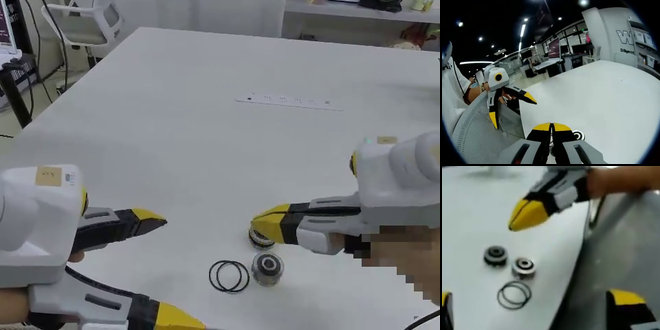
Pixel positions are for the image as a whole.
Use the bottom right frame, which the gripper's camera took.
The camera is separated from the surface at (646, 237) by 22.7 cm.
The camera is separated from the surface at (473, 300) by 19.1 cm.
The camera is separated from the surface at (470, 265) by 24.0 cm.
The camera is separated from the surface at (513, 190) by 63.4 cm.
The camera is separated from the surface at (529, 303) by 21.5 cm.
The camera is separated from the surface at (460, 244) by 27.4 cm.
